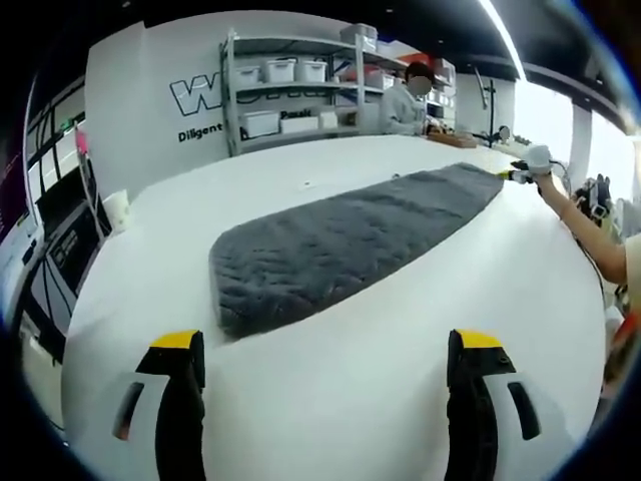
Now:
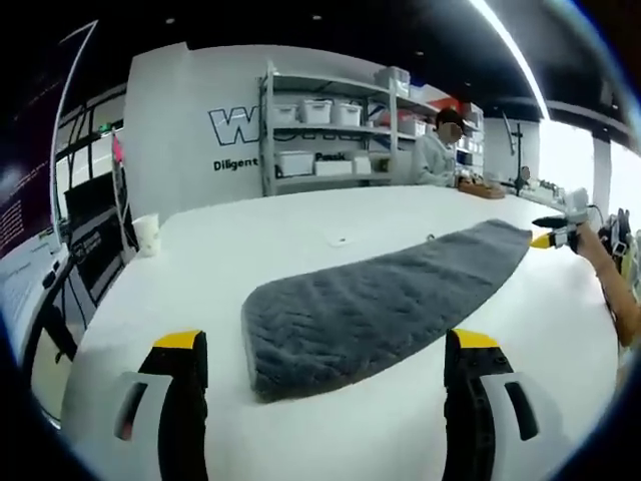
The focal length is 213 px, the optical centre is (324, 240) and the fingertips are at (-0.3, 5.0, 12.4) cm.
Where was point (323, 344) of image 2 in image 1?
[287, 274]
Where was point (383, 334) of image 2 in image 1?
[348, 261]
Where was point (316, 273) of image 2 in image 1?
[281, 212]
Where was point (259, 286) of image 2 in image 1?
[225, 231]
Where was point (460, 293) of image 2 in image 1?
[427, 223]
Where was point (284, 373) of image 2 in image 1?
[249, 305]
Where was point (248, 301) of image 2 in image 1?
[215, 245]
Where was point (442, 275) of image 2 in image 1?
[408, 207]
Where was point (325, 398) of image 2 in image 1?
[294, 328]
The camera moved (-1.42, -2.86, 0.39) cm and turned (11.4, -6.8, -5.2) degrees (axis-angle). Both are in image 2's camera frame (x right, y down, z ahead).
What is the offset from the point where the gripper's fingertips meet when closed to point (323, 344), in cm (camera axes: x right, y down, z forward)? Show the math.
Match in image 1: (287, 274)
Lens distortion: too large to triangulate
Depth ≈ 17.5 cm
Right of the camera ≈ -0.1 cm
Down from the camera ≈ 9.3 cm
From the fingertips = (right, down, depth) − fingertips = (-0.1, 9.3, 17.5) − (-0.3, 5.0, 12.4) = (0.2, 4.3, 5.1) cm
Between the fingers? no
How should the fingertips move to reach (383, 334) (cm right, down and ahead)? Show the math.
Match in image 1: (348, 261)
Lens distortion: too large to triangulate
Depth ≈ 18.4 cm
Right of the camera ≈ 5.6 cm
Down from the camera ≈ 9.0 cm
From the fingertips = (right, down, depth) − fingertips = (5.6, 9.0, 18.4) − (-0.3, 5.0, 12.4) = (5.9, 4.0, 6.0) cm
Between the fingers? no
